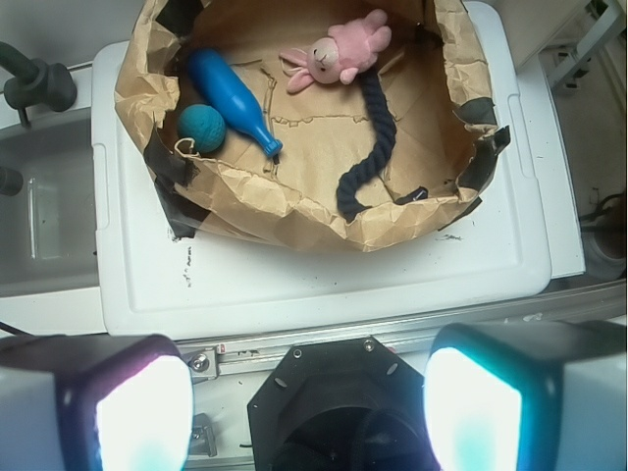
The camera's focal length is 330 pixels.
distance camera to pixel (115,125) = 31.5 cm
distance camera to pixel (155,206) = 30.9 cm
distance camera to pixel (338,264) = 30.1 cm
